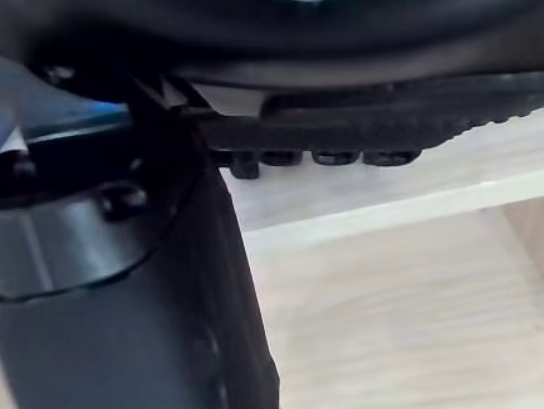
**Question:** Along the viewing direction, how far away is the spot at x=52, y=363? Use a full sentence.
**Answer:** The distance from the camera to the spot at x=52, y=363 comes out to 4.6 centimeters.

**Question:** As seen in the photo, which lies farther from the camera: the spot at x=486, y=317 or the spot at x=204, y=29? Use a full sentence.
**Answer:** Between the spot at x=486, y=317 and the spot at x=204, y=29, the greater distance from the camera belongs to the spot at x=486, y=317.

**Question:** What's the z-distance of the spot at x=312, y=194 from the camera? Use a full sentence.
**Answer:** The photo places the spot at x=312, y=194 at a depth of 15.1 centimeters.

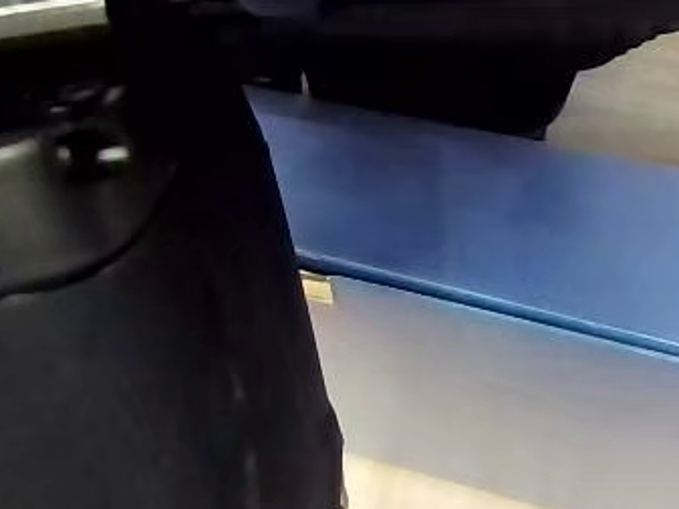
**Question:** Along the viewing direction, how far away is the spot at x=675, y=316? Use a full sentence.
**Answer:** The distance from the camera to the spot at x=675, y=316 comes out to 9.5 centimeters.

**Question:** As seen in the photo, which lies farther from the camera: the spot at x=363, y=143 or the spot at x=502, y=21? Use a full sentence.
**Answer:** Between the spot at x=363, y=143 and the spot at x=502, y=21, the greater distance from the camera belongs to the spot at x=363, y=143.

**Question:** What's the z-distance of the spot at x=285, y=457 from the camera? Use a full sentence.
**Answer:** The photo places the spot at x=285, y=457 at a depth of 6.4 centimeters.

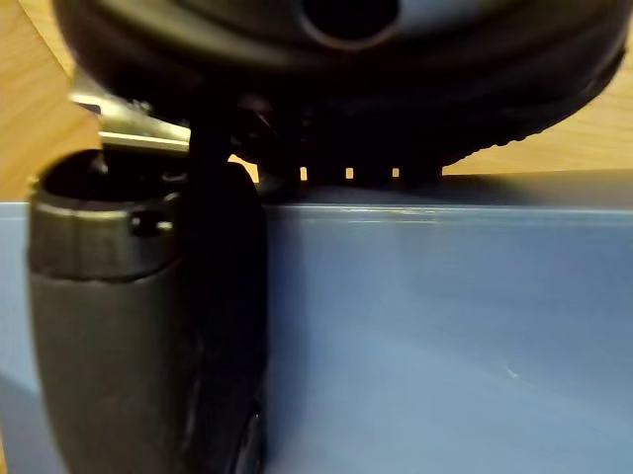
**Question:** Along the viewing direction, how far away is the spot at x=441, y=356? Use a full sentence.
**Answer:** The distance from the camera to the spot at x=441, y=356 comes out to 6.4 centimeters.

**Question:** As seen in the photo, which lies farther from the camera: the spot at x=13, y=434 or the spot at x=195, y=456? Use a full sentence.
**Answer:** Between the spot at x=13, y=434 and the spot at x=195, y=456, the greater distance from the camera belongs to the spot at x=13, y=434.

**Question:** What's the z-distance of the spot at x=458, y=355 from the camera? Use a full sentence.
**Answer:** The photo places the spot at x=458, y=355 at a depth of 6.4 centimeters.

